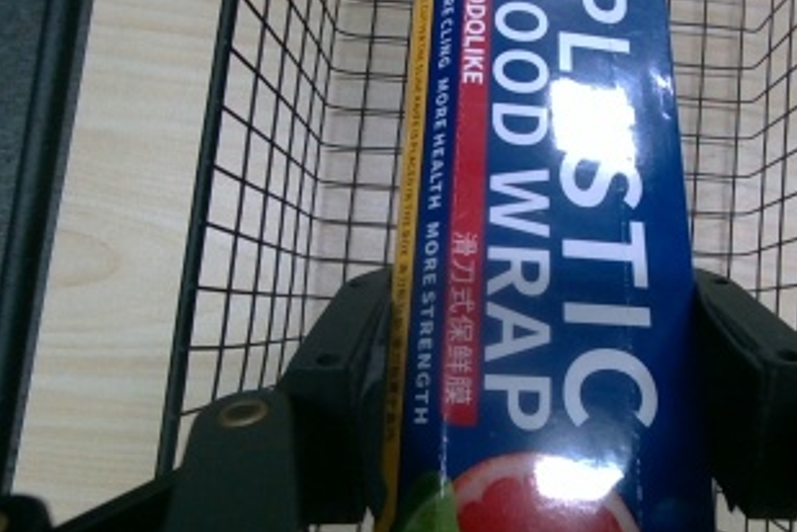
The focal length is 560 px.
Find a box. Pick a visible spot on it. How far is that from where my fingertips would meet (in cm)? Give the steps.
Where the fingertips would meet: at (527, 311), depth ≈ 11.4 cm
Box: at (550, 484), depth ≈ 7.7 cm
Forward = object depth - fingertip depth = 7.7 - 11.4 = -3.7 cm
Right of the fingertips ≈ 0.0 cm
Down from the fingertips ≈ 2.1 cm
Straight-line distance = √(forward² + right² + down²) = √((-3.7)² + 0.0² + 2.1²) = 4.3 cm
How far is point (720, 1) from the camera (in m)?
0.20
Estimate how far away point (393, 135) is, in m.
0.19
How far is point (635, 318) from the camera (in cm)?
8.8
